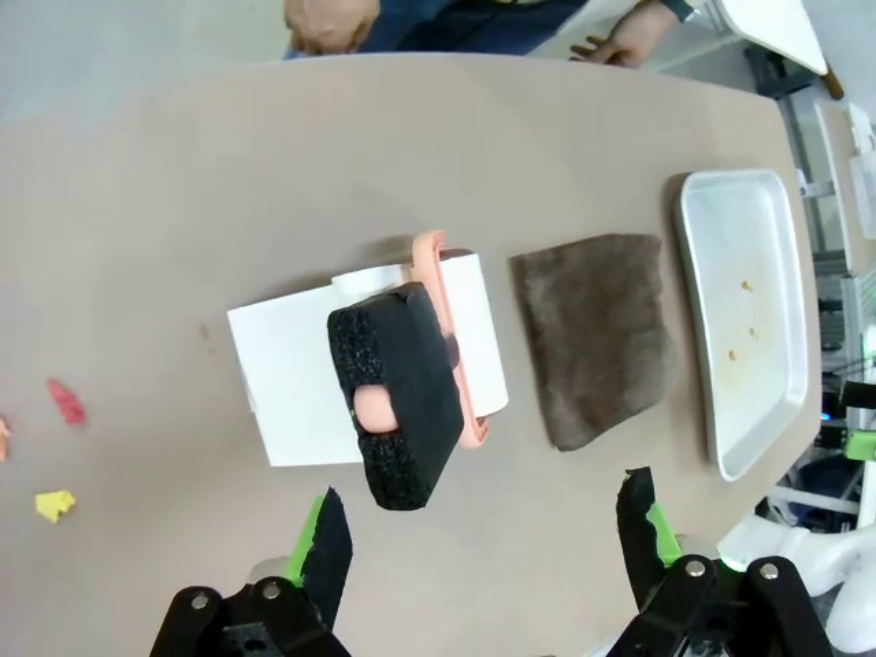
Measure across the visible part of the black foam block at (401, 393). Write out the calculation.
Real span ~ 8.0 cm
Edges: (373, 298), (431, 495)
Span in the image = sqrt((431 - 373)**2 + (495 - 298)**2) = 205 px
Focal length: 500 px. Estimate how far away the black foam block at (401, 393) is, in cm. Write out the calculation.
Depth = focal length * real span / span in the image = 500 * 8.0 / 205 = 19.5 cm
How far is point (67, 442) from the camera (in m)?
0.241
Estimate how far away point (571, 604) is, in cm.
43.0
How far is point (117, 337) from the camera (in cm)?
25.7
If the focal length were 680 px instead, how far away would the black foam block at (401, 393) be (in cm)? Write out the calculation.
Depth = focal length * real span / span in the image = 680 * 8.0 / 205 = 26.5 cm
